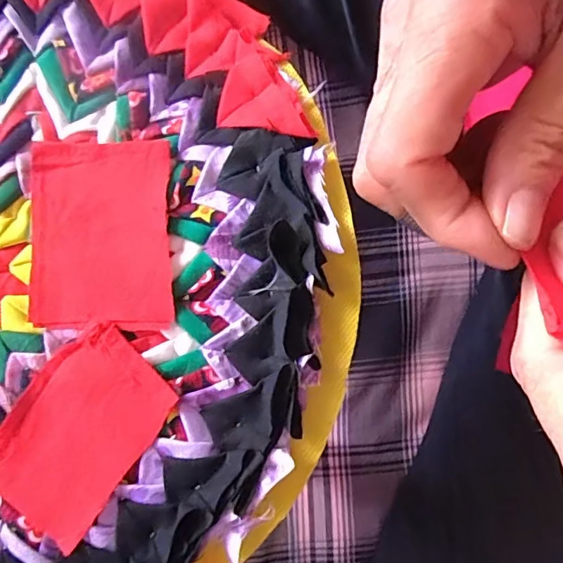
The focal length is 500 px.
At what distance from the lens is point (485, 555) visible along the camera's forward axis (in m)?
0.344

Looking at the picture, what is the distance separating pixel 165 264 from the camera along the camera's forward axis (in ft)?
0.633

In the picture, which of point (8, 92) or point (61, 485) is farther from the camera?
point (8, 92)

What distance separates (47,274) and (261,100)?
106mm

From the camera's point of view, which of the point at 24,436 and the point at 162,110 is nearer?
the point at 24,436

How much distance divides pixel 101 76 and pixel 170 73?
28mm

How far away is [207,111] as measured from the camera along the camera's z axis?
0.197 m

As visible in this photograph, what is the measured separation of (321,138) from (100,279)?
0.101m

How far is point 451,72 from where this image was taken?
12.5 cm

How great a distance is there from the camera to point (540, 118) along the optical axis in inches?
5.42

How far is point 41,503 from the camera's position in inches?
7.05

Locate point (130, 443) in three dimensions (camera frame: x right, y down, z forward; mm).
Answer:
(-55, 59, 183)

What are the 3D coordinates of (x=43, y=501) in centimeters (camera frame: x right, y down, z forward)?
(-8.5, 7.8, 17.9)

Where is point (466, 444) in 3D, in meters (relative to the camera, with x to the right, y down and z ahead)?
(0.142, 0.125, 0.386)

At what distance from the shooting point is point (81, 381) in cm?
18.6

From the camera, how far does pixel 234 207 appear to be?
0.190 metres

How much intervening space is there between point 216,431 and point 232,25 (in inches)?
6.29

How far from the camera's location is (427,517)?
363 mm

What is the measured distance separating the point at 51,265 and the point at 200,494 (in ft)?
0.338

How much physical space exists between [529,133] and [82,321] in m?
0.163

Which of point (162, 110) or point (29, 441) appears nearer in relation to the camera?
point (29, 441)
